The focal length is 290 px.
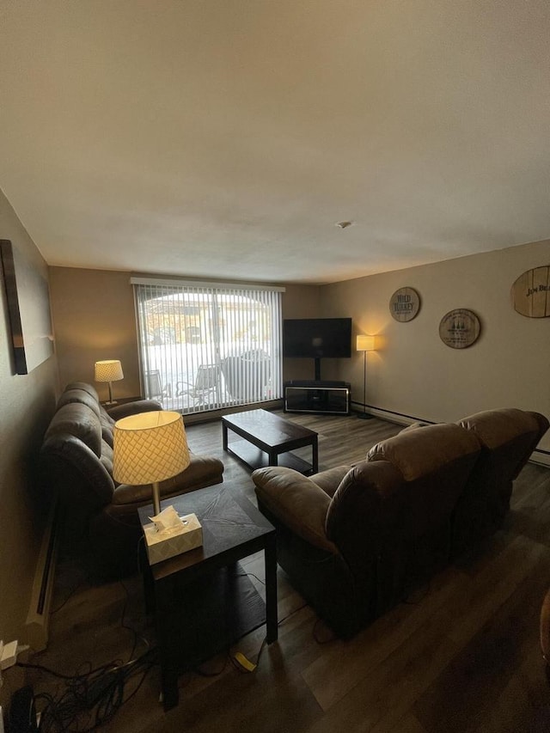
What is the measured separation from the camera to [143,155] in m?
1.35

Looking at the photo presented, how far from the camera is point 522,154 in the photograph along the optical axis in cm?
140

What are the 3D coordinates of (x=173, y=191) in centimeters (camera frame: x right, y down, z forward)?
(-60, -104, 172)

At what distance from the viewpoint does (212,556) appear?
1177 millimetres

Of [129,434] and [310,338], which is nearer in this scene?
[129,434]

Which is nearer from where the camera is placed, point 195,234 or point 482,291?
point 195,234

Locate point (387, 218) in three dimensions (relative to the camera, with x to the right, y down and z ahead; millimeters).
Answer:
(864, -1138, 2232)

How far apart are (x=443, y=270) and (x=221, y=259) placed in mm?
2846

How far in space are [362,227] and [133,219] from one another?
1.79 metres

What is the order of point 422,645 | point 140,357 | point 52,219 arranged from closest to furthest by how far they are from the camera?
point 422,645
point 52,219
point 140,357

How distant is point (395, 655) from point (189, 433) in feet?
11.2

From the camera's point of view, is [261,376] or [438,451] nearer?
[438,451]

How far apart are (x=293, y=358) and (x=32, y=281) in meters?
4.12

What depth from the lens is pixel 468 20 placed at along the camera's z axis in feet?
2.57

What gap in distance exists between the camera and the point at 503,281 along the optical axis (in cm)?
324

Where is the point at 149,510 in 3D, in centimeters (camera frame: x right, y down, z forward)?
(-63, 72, 145)

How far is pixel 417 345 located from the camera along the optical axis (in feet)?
13.7

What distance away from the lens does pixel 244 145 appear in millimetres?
1316

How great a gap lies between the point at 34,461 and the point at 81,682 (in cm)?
116

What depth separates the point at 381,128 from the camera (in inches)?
47.4

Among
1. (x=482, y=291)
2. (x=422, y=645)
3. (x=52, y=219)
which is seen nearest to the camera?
(x=422, y=645)

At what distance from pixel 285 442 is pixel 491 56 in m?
2.60

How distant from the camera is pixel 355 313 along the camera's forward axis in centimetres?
508
